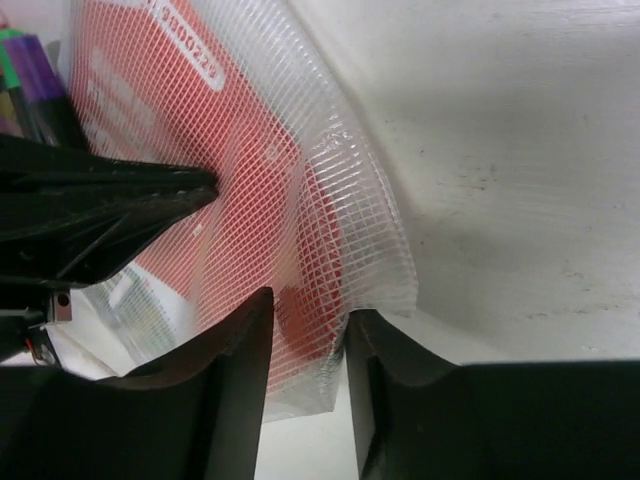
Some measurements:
Pick the nearer of point (496, 262) and point (412, 461).

point (412, 461)

Pick the nearer of point (49, 237) and point (128, 318).

point (49, 237)

Pick the nearer of point (180, 113) and point (593, 166).

point (593, 166)

Could you work out the distance between point (190, 47) and point (180, 113)? Answer in cm. Number only.

2.9

